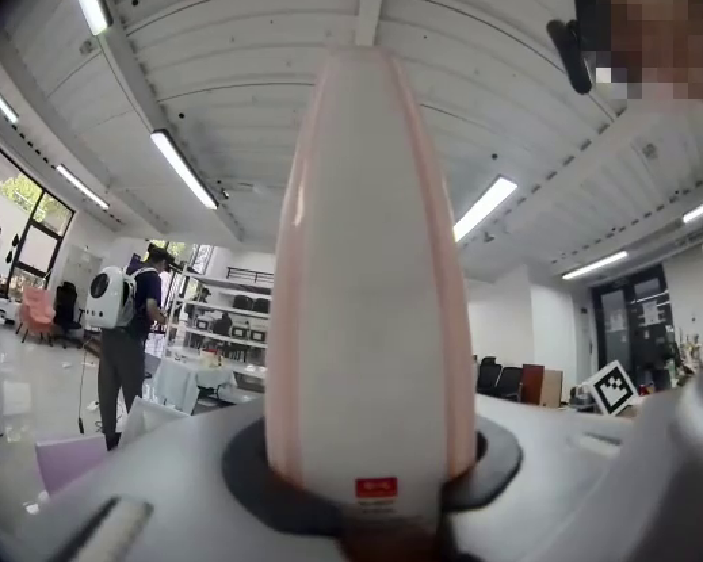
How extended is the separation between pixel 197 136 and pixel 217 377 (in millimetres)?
2681

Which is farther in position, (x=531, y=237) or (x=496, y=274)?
(x=496, y=274)

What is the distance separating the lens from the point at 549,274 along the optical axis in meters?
2.989

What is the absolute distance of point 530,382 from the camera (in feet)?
7.584

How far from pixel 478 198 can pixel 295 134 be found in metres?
1.771

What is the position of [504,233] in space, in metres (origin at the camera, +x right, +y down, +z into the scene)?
(1.980, -0.629, 2.218)

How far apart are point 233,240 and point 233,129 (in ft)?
8.060

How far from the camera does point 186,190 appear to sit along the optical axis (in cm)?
240.4

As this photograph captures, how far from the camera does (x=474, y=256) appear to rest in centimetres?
329.1

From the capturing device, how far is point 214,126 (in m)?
1.516

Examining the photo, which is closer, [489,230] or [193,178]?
[193,178]

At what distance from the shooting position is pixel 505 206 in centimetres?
201.4

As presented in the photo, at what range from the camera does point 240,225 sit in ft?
11.015

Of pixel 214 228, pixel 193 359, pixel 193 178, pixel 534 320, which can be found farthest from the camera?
pixel 214 228

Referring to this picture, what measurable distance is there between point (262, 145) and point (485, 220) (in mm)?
2803

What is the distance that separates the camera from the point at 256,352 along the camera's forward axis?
4.964m

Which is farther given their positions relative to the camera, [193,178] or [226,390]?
[226,390]

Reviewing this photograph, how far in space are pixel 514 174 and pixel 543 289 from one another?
2621mm

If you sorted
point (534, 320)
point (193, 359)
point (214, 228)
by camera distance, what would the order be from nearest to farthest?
point (193, 359)
point (534, 320)
point (214, 228)

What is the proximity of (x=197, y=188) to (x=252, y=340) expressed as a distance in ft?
7.044

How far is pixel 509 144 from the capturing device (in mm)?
1292

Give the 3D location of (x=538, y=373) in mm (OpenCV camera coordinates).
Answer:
(2854, 1430, 2256)

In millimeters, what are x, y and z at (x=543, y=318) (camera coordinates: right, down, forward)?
(3354, 665, 2686)
